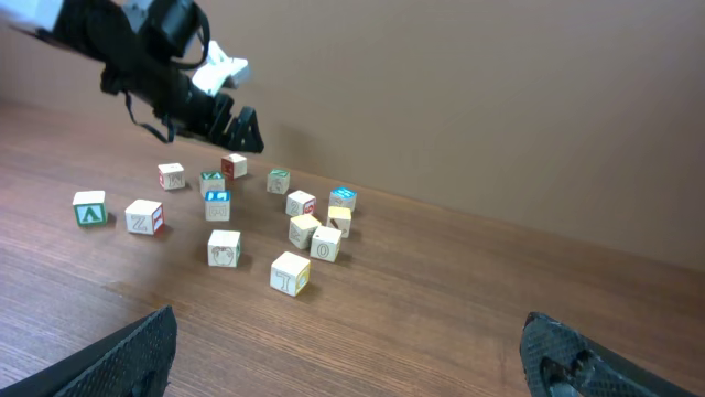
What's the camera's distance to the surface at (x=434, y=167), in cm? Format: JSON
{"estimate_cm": 60.2}

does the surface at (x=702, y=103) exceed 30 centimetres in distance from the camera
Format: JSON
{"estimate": true}

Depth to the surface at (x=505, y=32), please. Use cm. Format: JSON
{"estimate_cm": 50.0}

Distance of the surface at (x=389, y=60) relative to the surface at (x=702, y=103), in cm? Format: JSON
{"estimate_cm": 42.2}

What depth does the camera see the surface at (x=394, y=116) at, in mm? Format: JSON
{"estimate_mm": 587}

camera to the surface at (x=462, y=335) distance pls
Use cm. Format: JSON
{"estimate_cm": 35.0}

